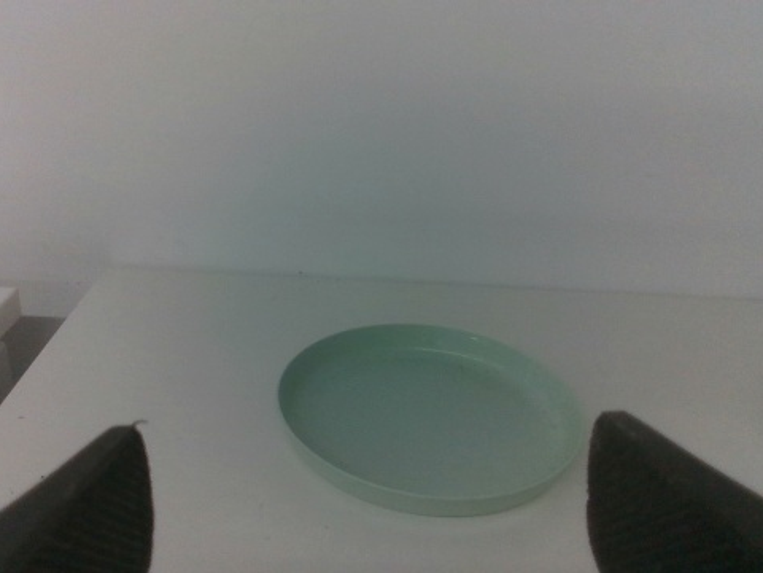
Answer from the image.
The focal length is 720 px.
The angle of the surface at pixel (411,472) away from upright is 90 deg.
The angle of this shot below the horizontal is 25 deg.
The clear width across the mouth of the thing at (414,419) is 17.9 cm.
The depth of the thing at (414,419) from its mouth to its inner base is 1.6 cm.
